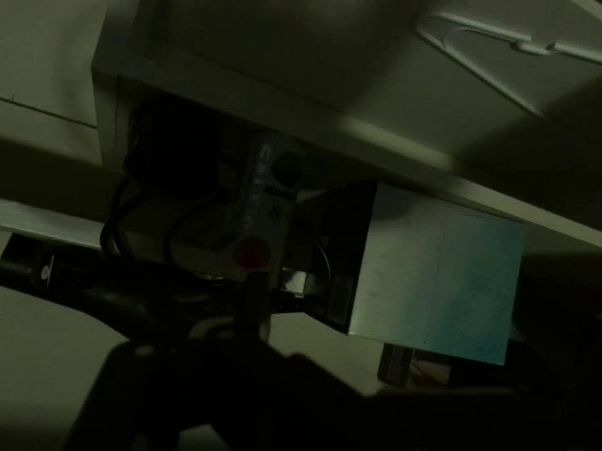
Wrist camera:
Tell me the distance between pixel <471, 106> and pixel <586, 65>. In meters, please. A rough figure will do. 0.16 meters
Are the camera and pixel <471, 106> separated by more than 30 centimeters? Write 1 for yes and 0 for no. 1
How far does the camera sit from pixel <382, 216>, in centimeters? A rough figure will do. 31 centimeters
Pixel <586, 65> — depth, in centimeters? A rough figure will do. 44 centimeters
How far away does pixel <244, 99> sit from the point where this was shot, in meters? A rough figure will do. 0.26 meters
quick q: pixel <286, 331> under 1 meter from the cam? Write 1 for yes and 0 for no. 1
